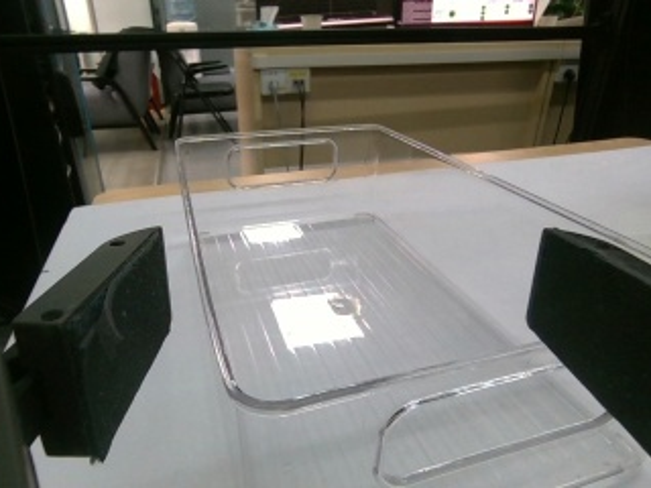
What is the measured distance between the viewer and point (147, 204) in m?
0.417

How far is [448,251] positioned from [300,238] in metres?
0.118

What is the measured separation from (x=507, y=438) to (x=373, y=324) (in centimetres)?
9.4

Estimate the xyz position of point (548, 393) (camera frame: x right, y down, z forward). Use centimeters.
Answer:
(10.8, 7.3, 21.9)

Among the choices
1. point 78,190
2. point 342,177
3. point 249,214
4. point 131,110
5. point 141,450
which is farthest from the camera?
point 131,110

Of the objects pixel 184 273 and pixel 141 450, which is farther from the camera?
pixel 184 273

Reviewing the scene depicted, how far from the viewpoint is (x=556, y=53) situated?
1.415 m

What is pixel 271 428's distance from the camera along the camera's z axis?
0.192m

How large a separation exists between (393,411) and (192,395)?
9.5cm

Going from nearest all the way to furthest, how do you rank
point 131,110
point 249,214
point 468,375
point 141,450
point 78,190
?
point 141,450 → point 468,375 → point 249,214 → point 78,190 → point 131,110

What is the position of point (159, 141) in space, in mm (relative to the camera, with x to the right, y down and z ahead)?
(-1137, -703, 2948)

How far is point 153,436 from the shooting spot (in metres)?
0.185

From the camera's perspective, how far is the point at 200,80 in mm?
2780

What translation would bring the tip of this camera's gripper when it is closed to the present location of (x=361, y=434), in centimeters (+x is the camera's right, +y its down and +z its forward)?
(1.1, 7.6, 8.0)

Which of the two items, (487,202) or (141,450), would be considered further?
(487,202)

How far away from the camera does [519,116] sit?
152.4 centimetres

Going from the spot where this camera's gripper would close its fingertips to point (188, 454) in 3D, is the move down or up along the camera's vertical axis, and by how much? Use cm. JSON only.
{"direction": "down", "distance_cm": 8.1}

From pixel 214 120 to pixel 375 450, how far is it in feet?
10.462

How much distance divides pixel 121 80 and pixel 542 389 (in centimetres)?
275.9

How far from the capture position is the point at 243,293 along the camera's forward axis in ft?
0.955

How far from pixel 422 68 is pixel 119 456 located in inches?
54.25

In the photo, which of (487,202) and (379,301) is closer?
(379,301)

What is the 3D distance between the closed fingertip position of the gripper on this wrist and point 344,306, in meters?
0.172

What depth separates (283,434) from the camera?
18.9 centimetres

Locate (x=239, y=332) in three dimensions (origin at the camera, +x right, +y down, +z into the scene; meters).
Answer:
(-0.051, 0.052, 0.255)

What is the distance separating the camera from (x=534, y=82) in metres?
1.471

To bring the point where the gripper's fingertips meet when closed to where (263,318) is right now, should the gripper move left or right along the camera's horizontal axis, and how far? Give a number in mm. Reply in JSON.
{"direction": "left", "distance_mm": 42}
